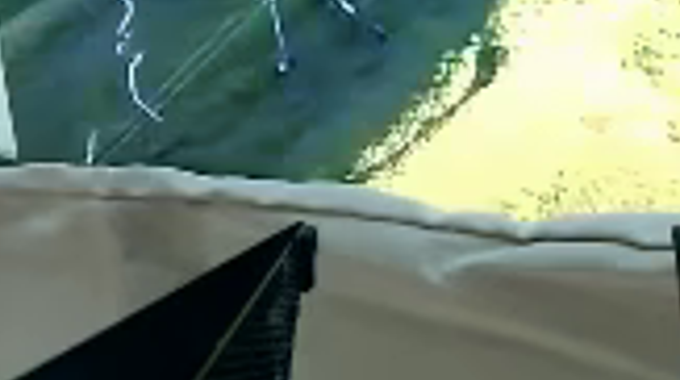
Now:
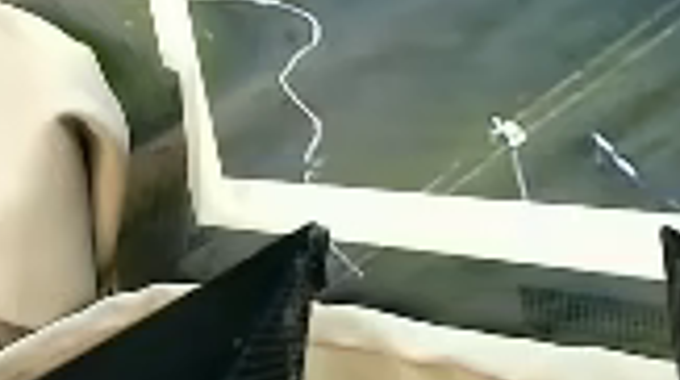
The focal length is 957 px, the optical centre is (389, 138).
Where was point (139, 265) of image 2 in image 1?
out of view
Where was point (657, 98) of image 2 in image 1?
out of view
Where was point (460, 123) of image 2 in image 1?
out of view
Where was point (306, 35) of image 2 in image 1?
out of view
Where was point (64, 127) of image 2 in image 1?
out of view
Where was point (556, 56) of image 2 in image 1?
out of view
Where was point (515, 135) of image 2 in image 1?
out of view
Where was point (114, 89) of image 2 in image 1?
out of view
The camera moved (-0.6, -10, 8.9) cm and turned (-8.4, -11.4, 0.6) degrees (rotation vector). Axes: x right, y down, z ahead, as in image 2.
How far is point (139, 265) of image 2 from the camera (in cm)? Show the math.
Same point in image 1: out of view, so can't triangulate
Depth by eye ≈ 33.5 cm
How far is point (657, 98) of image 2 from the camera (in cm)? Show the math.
Same point in image 1: out of view, so can't triangulate
Depth by eye ≈ 22.1 cm
